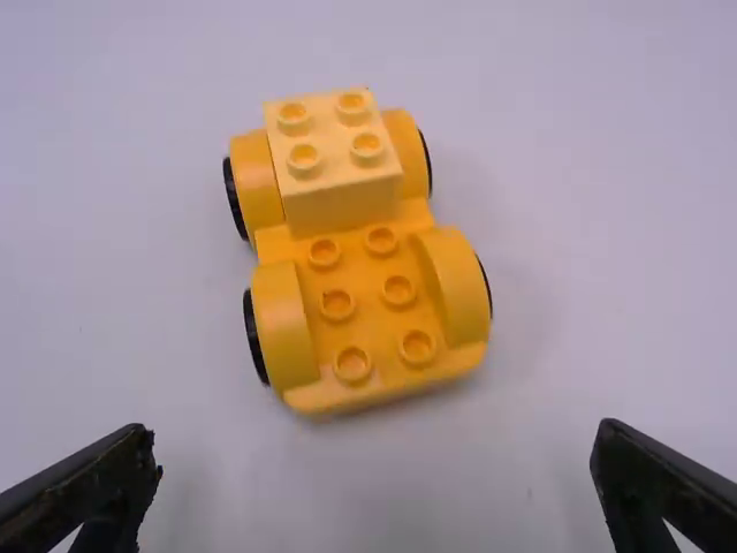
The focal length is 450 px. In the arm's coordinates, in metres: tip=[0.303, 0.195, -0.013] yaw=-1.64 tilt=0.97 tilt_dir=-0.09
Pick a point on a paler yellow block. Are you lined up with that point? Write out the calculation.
Paler yellow block: at (334, 150)
Where the gripper would land, going straight down: (370, 465)
Offset right in the image ≈ -0.010 m
Offset up in the image ≈ 0.071 m
Image right, in the arm's axes = (cos(yaw), sin(yaw)) = (cos(-1.64), sin(-1.64)) = (-0.069, -0.998)
Image up, in the arm's axes = (-sin(yaw), cos(yaw)) = (0.998, -0.069)
Move = offset right · image right + offset up · image up = -0.010 · (-0.069, -0.998) + 0.071 · (0.998, -0.069) = (0.072, 0.005) m
Goal = tip + move = (0.303, 0.195) + (0.072, 0.005) = (0.375, 0.200) m
Distance to move = √(0.072² + 0.005²) = 0.072 m
Lined up (within 0.02 m)? 0.072 ≥ 0.02, so no
